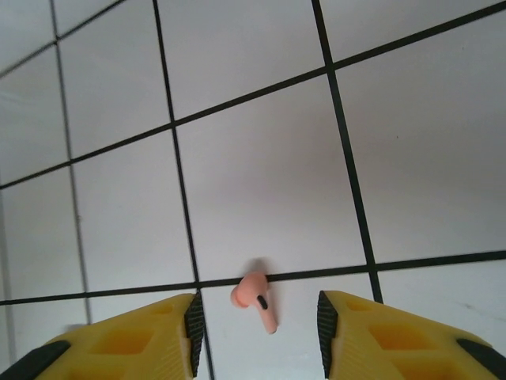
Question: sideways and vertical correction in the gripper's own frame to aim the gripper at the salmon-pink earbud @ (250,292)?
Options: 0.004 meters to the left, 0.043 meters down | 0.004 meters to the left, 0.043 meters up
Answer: 0.004 meters to the left, 0.043 meters down

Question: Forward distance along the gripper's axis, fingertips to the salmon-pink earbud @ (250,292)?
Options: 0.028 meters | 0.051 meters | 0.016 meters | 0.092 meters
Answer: 0.051 meters

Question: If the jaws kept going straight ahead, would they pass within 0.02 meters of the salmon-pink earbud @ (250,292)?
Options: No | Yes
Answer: No

